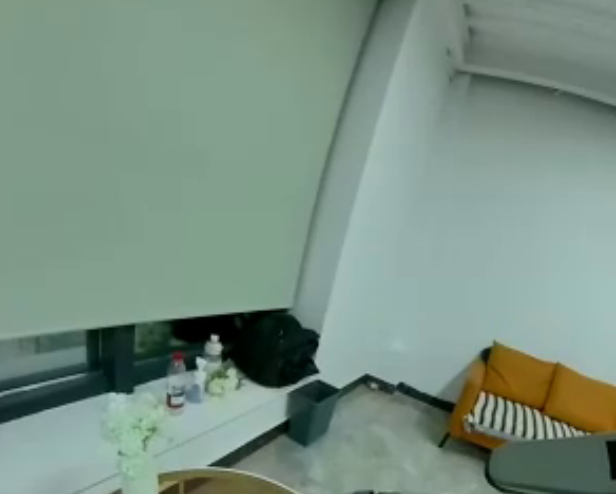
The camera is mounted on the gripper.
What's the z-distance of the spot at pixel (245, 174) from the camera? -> From where the picture was taken, the spot at pixel (245, 174) is about 1.339 metres away.
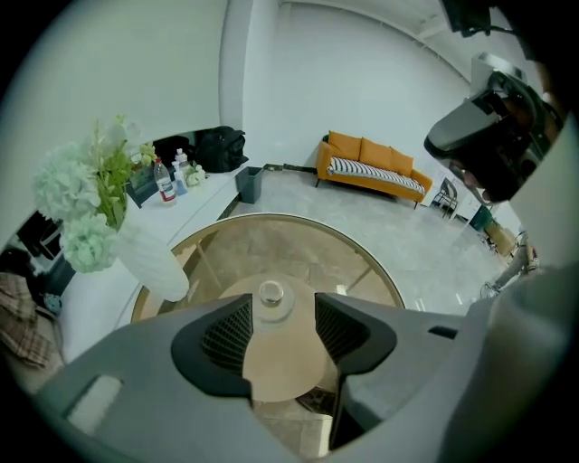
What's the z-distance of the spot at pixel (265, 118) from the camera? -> From where the picture was taken, the spot at pixel (265, 118) is about 1.481 metres away.
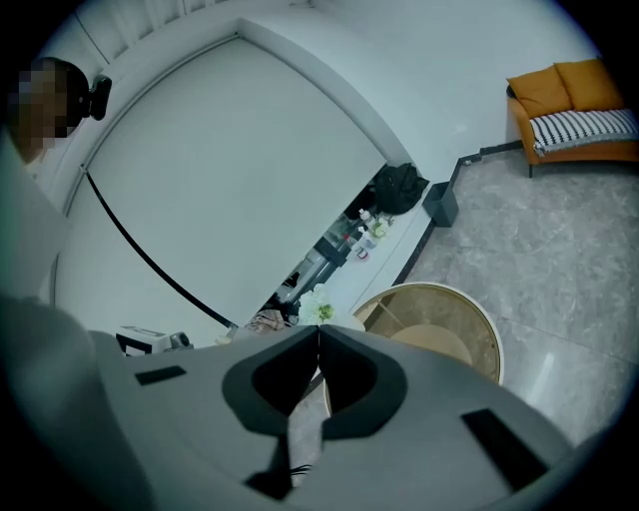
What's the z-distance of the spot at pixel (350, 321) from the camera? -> From where the picture was taken, the spot at pixel (350, 321) is about 0.523 metres away.
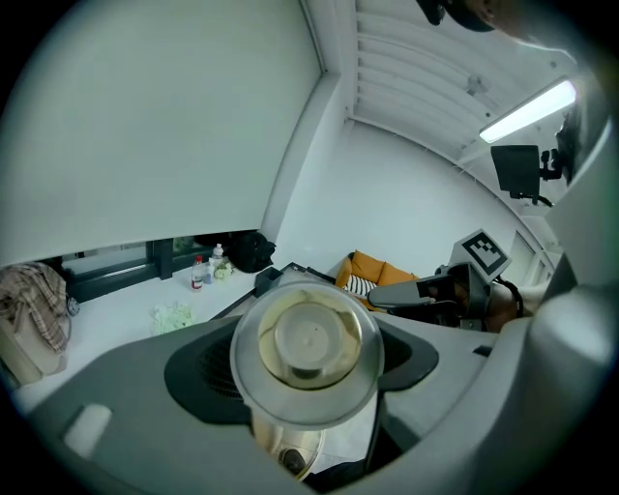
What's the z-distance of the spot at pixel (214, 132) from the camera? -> From where the picture was taken, the spot at pixel (214, 132) is about 0.586 metres away.
